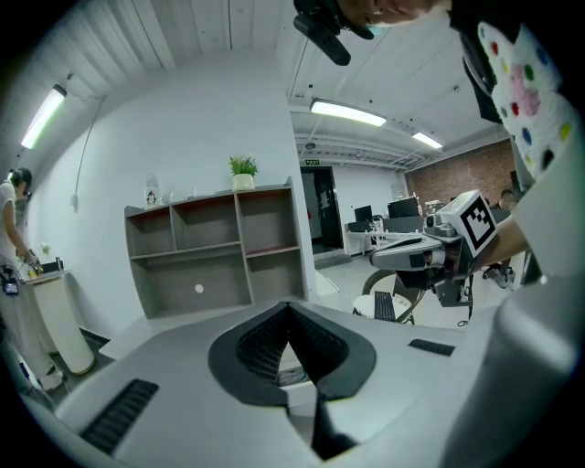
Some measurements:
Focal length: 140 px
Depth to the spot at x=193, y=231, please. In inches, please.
Roughly 25.0 inches.
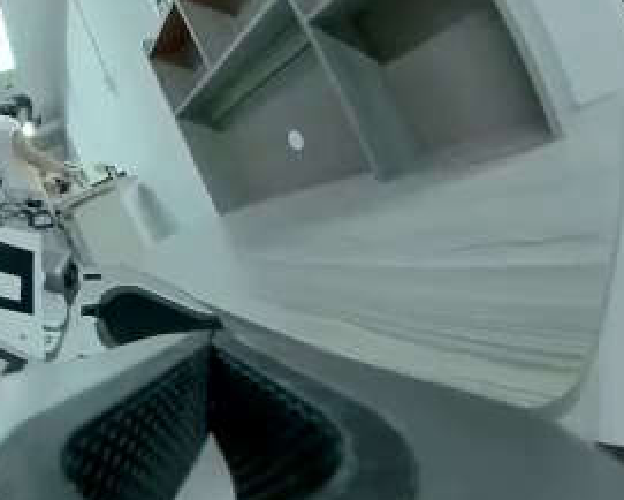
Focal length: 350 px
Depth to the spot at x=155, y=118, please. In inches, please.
Roughly 53.5 inches.
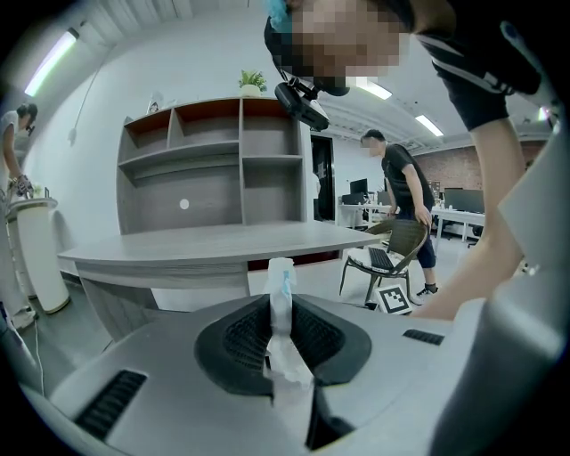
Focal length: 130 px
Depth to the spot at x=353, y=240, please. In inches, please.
Roughly 10.2 inches.
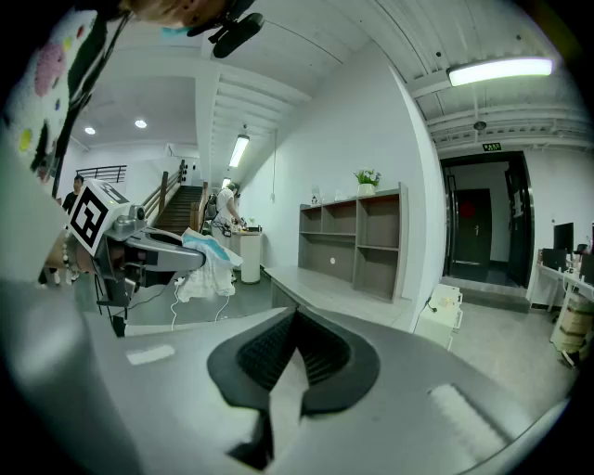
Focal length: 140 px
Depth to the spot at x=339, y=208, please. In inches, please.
Roughly 42.1 inches.
